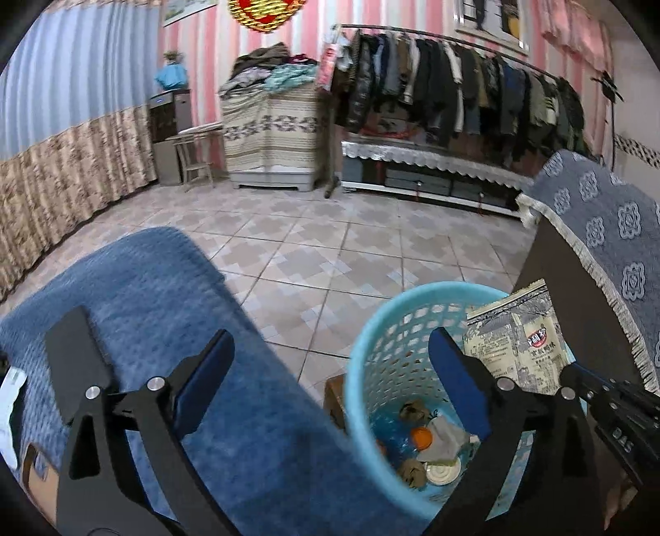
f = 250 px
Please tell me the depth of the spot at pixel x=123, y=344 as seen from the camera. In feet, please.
0.6
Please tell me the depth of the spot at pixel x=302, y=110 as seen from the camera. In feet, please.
5.1
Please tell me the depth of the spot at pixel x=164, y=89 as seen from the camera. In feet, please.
5.7
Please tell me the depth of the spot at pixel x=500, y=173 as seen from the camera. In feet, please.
5.1
